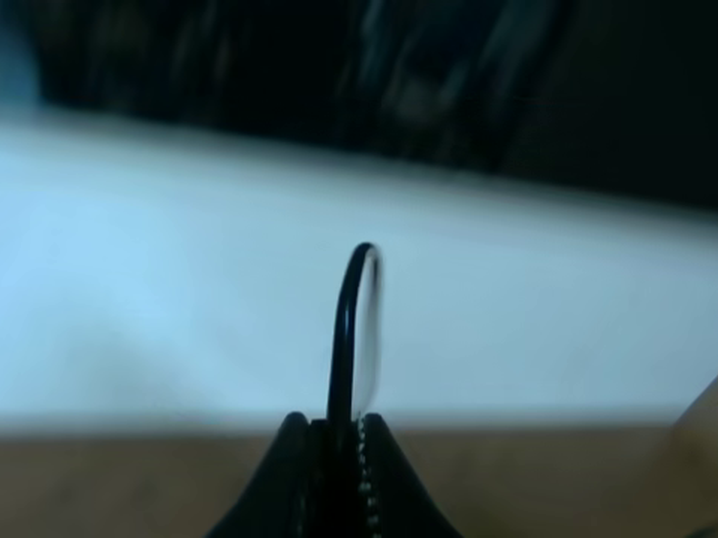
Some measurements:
Query: How far away does the spot at pixel x=59, y=289 sit from the point where this was shot? Tell me briefly.
Result: Close to 49.7cm.
Query: How far away does the spot at pixel x=368, y=344 sit from the point where this was shot? Tell me briefly.
Result: Close to 65.6cm.
Query: How far away does the spot at pixel x=175, y=477 sit from the point where this was shot? Tell me briefly.
Result: Close to 59.1cm.
Query: How far away does the spot at pixel x=322, y=193 sit from the point where this was shot? Tell me briefly.
Result: Close to 51.3cm.
Query: How far away does the spot at pixel x=542, y=269 sit from the point where this was shot? Tell me briefly.
Result: Close to 66.2cm.
Query: How far away does the spot at pixel x=102, y=198 sit from the point where this was shot? Tell me briefly.
Result: Close to 45.7cm.
Query: Straight-line distance, the spot at pixel x=542, y=269 to the spot at pixel x=102, y=198? Tell me briefly.
Result: ~53.8cm
